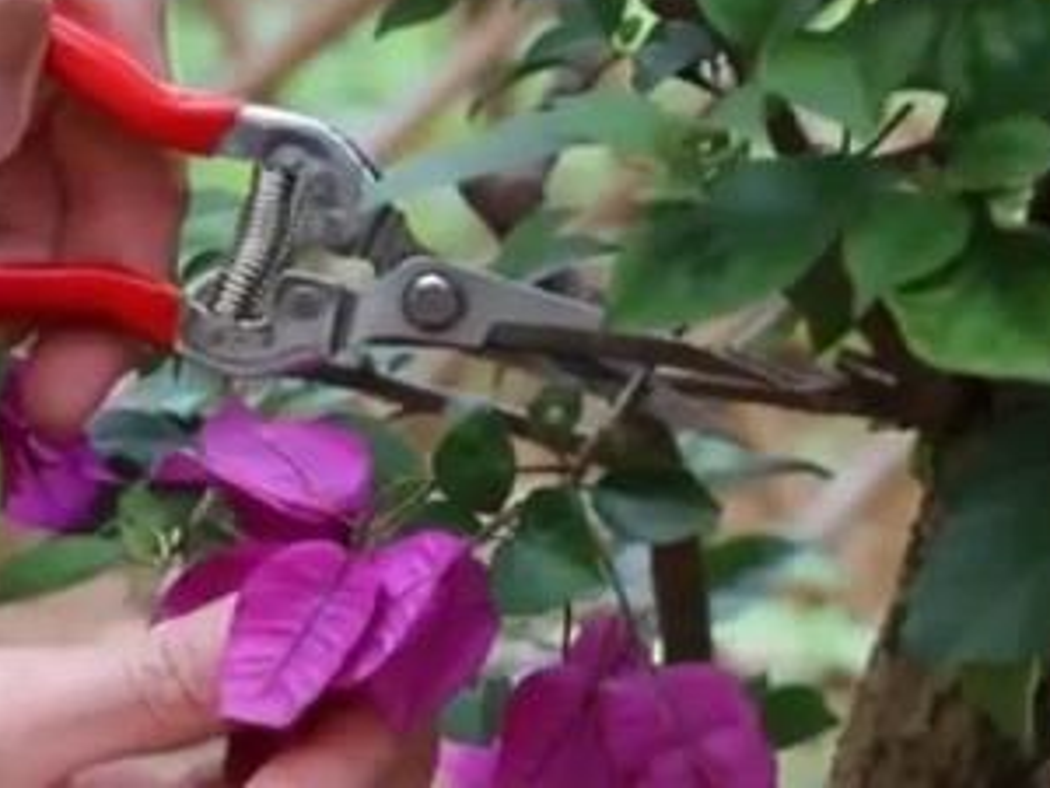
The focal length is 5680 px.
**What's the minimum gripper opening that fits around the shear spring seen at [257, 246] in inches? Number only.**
0.3

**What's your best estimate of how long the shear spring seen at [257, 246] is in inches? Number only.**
1.0

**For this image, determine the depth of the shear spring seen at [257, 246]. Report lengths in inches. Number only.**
38.4

